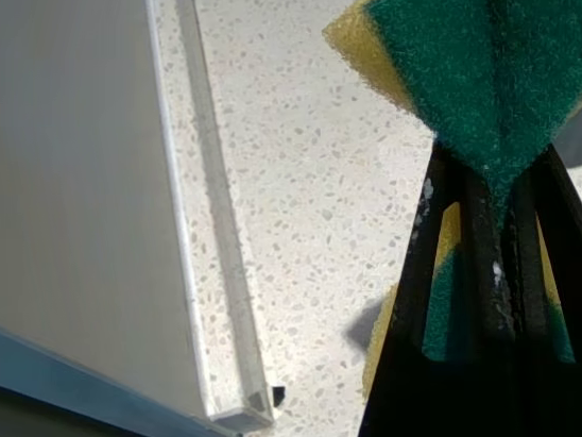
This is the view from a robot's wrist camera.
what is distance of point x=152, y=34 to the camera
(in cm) 35.6
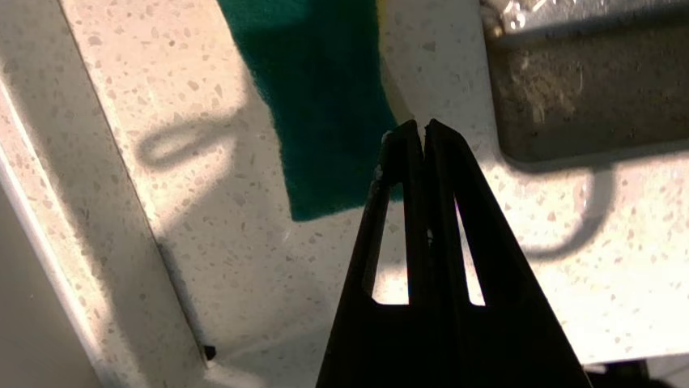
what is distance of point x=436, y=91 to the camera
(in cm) 19.7
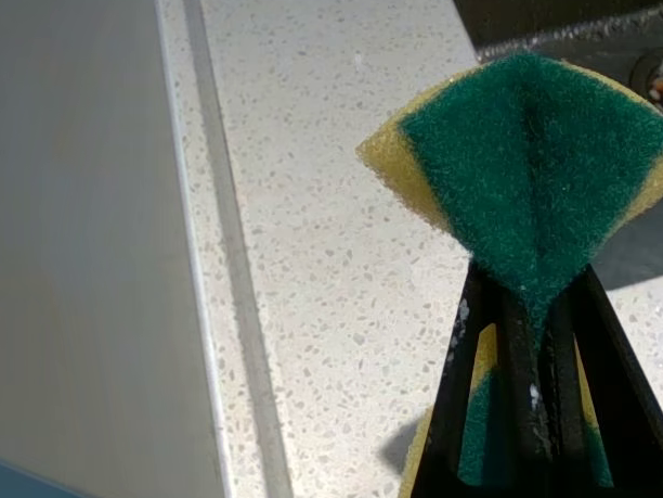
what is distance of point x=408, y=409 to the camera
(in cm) 31.5
